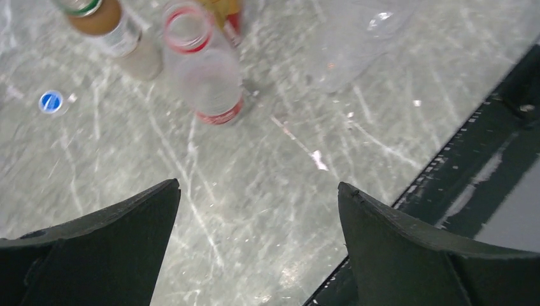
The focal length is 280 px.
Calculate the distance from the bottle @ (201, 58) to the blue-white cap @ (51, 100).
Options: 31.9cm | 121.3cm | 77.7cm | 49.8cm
31.9cm
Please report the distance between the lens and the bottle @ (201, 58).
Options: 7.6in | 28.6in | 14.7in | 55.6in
7.6in
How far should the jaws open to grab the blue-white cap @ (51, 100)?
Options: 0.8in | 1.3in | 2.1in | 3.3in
1.3in
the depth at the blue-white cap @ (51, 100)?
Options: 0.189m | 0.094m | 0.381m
0.381m
